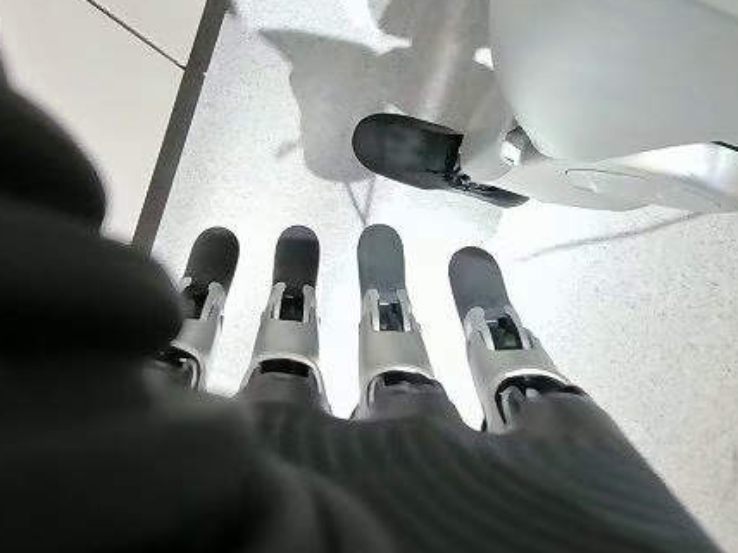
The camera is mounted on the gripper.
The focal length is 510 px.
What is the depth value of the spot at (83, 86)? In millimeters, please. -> Roughly 340 millimeters from the viewpoint.
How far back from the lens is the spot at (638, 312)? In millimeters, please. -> Somewhere near 549 millimeters.
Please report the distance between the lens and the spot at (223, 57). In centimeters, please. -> Roughly 52.2 centimeters from the viewpoint.
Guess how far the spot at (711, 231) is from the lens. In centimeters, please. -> I'd say 54.3 centimeters.
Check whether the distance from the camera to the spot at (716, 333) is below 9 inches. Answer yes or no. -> No
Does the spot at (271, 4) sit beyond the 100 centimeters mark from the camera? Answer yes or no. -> No
